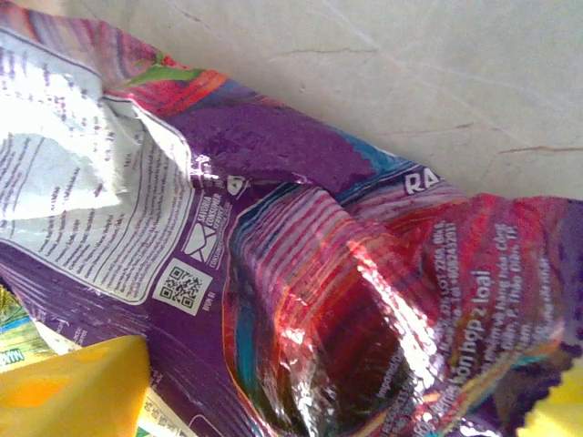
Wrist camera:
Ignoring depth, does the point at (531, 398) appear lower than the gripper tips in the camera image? Yes.
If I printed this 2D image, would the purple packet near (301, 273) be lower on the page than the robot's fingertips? No.
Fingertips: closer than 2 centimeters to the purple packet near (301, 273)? No.
